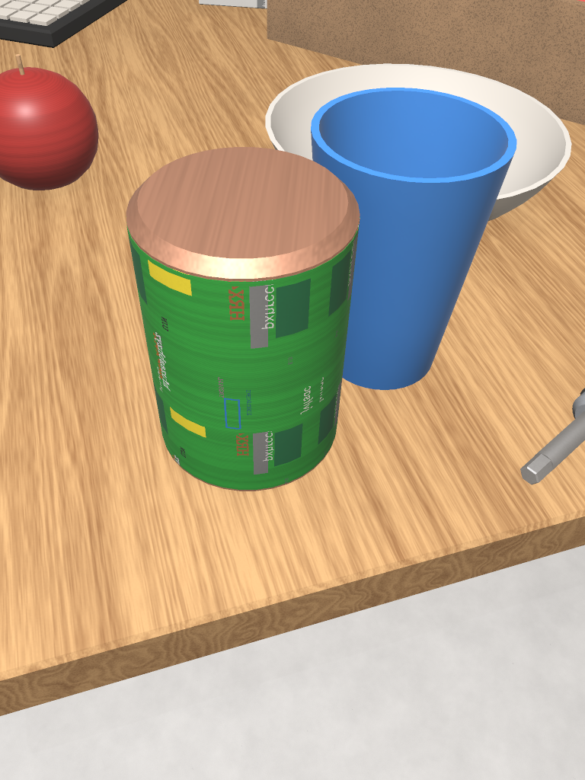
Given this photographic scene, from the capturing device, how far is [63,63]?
0.56 metres

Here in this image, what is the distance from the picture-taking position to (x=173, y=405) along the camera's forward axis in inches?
9.77

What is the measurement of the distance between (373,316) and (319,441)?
0.182 feet

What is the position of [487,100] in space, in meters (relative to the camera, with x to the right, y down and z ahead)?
(0.126, -0.187, 0.446)

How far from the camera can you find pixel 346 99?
27.1cm

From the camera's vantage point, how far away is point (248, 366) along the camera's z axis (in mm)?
220

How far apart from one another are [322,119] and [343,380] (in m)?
0.11

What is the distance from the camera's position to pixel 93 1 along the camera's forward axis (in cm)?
62.2

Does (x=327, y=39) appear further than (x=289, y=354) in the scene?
Yes

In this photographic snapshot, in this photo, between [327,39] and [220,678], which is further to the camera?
[220,678]

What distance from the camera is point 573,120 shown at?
0.51m

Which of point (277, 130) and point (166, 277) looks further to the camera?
point (277, 130)

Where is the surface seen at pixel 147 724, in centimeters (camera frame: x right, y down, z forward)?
(-19.8, 45.6, 94.3)

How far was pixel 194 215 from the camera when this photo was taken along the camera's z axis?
0.688ft

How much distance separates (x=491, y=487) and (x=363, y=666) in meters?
0.81

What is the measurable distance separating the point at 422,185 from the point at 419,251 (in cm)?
2.8

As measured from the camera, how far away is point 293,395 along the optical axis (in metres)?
0.24
